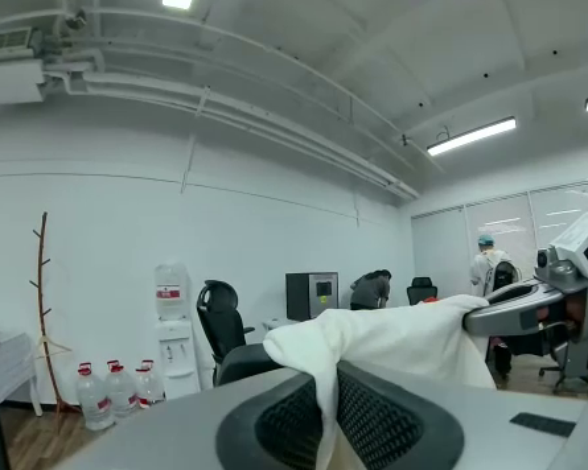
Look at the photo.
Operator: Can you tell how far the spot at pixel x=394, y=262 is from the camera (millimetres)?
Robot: 3359 mm
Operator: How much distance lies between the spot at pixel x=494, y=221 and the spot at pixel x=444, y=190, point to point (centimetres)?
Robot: 107.4 cm
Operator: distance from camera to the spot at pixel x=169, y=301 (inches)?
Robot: 57.3 in
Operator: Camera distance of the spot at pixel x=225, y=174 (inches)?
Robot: 83.6 in
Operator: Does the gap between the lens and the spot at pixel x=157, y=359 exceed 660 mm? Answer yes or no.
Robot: Yes
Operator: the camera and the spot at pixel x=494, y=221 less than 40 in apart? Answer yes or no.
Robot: No
